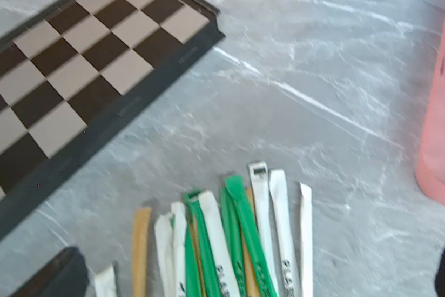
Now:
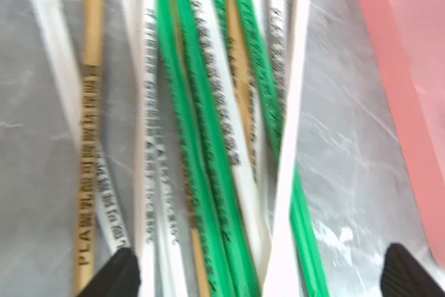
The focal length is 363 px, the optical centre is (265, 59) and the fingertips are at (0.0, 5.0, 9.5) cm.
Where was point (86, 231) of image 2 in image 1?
out of view
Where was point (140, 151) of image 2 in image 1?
out of view
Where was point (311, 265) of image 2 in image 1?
out of view
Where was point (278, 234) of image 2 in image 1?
out of view
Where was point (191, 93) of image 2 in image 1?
out of view
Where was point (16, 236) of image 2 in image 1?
out of view
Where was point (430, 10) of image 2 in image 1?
[427, 235]
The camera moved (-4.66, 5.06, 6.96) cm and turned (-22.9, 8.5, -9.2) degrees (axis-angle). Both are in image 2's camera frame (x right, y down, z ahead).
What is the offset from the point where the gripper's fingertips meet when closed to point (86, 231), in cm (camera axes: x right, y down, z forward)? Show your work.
Same point in image 1: out of view, so can't triangulate
Depth ≈ 17.5 cm
Right of the camera ≈ -8.6 cm
Down from the camera ≈ 7.7 cm
Offset = (right, down, depth) − fingertips = (-8.6, 7.7, 17.5) − (0.0, 5.0, 9.5) = (-8.6, 2.7, 8.0) cm
Between the fingers? no
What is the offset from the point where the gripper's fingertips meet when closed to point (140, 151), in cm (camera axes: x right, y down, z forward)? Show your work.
Same point in image 1: out of view, so can't triangulate
Depth ≈ 18.9 cm
Right of the camera ≈ -6.5 cm
Down from the camera ≈ 4.5 cm
Offset = (right, down, depth) − fingertips = (-6.5, 4.5, 18.9) − (0.0, 5.0, 9.5) = (-6.5, -0.5, 9.4) cm
Between the fingers? no
